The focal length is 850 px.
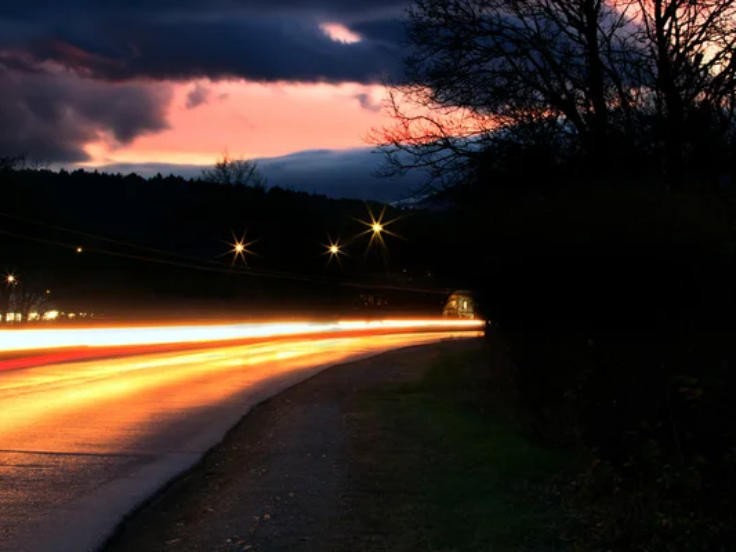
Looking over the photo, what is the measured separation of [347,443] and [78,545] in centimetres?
566

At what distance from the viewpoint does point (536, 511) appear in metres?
7.39

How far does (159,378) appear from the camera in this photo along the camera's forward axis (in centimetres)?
2277

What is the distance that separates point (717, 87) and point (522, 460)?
457 centimetres

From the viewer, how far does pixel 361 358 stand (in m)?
34.5

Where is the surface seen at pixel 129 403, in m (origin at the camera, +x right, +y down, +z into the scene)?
(-4.60, 2.46, 16.40)

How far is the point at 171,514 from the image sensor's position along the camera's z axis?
7.76m

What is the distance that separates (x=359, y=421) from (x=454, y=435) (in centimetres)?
277

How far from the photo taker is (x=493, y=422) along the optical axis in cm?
1301

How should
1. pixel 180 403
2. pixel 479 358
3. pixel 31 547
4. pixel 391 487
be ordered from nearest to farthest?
pixel 31 547 → pixel 391 487 → pixel 180 403 → pixel 479 358

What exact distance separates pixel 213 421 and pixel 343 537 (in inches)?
314

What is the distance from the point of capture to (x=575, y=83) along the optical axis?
466 inches

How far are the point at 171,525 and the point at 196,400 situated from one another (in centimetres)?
1050

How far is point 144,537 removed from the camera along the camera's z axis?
6.90m

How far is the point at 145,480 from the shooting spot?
909 cm

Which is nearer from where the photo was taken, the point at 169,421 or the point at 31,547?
the point at 31,547

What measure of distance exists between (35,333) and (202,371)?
9.81 meters

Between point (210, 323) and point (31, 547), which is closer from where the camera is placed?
point (31, 547)

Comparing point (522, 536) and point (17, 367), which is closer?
point (522, 536)

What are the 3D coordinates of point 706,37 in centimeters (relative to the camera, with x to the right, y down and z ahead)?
(388, -273, 981)

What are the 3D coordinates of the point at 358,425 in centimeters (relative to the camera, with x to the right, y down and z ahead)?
(-16, 242, 1376)

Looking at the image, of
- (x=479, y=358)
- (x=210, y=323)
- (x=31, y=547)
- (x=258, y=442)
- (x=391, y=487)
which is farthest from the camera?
(x=210, y=323)

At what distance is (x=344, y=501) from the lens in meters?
8.13
